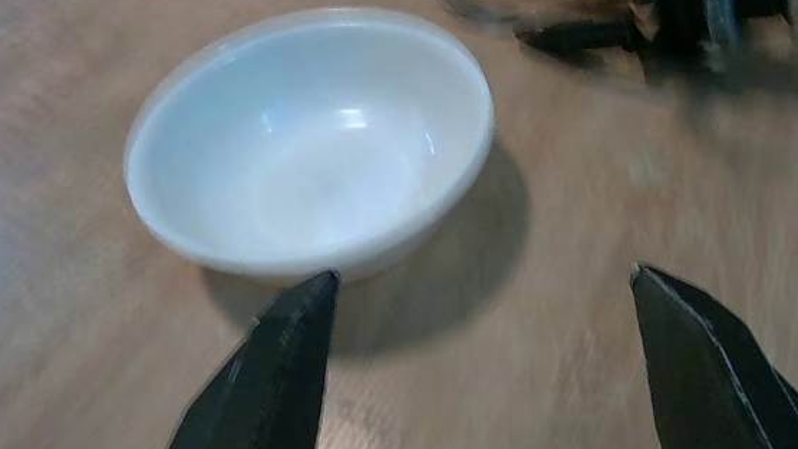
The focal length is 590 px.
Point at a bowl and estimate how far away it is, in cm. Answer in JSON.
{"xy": [307, 145], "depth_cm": 29.4}
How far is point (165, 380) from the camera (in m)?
0.22
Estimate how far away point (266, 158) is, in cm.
28.8
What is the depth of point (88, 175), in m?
0.30
